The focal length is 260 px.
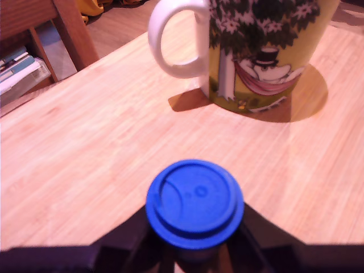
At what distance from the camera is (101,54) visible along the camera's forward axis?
1392mm

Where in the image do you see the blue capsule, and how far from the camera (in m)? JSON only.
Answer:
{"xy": [195, 201], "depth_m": 0.094}

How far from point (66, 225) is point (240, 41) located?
128 mm

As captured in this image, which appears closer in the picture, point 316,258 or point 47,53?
point 316,258

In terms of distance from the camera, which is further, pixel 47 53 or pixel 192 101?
pixel 47 53

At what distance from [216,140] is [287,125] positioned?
0.05 metres

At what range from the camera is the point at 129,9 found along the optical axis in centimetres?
167.7

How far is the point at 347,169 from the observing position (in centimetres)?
15.0

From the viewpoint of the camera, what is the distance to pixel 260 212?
13.3cm

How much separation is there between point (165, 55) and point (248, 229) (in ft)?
0.55

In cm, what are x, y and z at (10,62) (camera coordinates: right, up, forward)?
(-74.0, 32.5, 110.0)

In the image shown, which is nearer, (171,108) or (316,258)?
(316,258)

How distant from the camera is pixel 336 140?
16.2 centimetres

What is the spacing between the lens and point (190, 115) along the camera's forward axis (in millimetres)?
175

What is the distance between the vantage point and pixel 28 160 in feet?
0.50

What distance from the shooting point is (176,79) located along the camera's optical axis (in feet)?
0.65

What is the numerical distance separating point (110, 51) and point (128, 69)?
4.336 ft

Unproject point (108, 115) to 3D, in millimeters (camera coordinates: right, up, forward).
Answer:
(-51, 16, 174)
